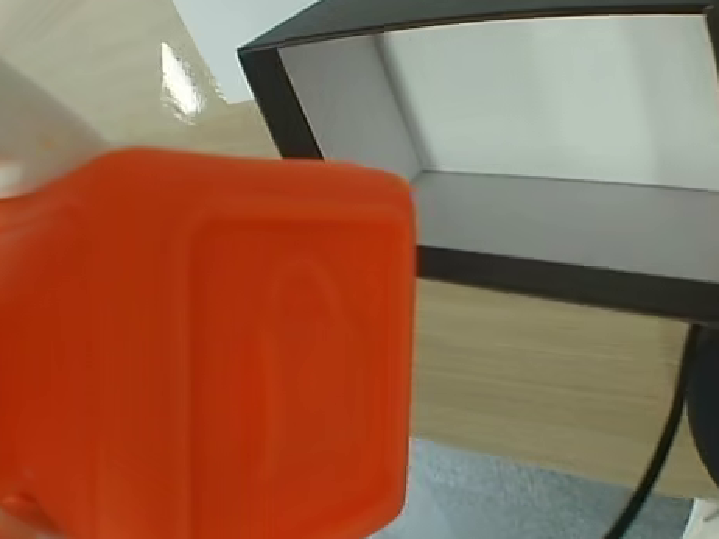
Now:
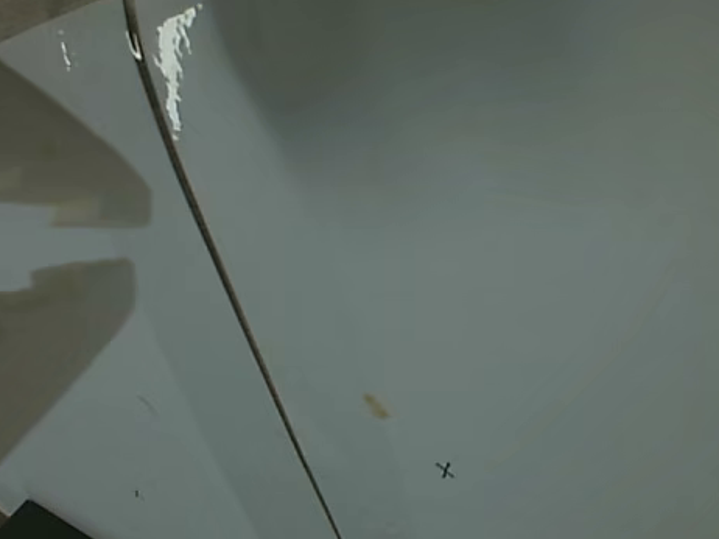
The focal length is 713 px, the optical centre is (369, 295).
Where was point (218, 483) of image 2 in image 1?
out of view
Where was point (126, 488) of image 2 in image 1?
out of view
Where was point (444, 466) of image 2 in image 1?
out of view
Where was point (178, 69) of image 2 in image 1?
out of view
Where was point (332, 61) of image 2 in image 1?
out of view
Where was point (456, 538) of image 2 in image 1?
out of view
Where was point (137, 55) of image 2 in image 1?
out of view
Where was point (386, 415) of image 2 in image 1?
out of view
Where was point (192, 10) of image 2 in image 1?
out of view
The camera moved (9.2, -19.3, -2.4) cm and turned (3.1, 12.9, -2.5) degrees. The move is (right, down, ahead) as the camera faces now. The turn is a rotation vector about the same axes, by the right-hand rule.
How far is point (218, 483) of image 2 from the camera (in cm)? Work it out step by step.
Match in image 1: out of view, so can't triangulate
Depth ≈ 15.1 cm
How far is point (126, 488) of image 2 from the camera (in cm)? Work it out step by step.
Match in image 1: out of view, so can't triangulate
Depth ≈ 18.6 cm
